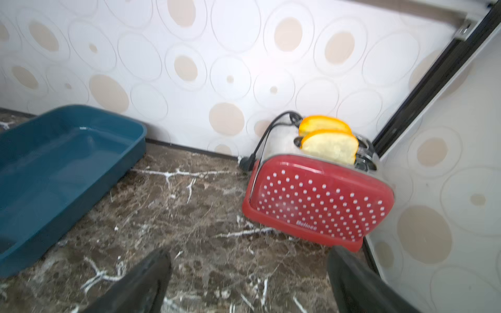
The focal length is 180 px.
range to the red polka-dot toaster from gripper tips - 26 centimeters
